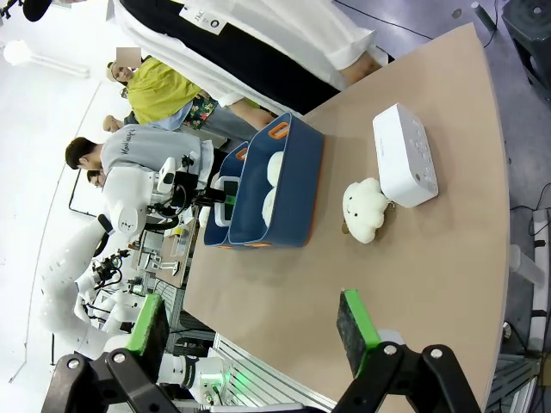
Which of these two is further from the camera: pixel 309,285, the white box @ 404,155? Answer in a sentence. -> Seen from the camera, of pixel 309,285 and the white box @ 404,155 the further one is pixel 309,285.
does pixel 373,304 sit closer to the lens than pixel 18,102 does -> Yes
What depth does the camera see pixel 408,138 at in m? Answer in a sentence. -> Judging by eye, pixel 408,138 is 0.370 m from the camera.
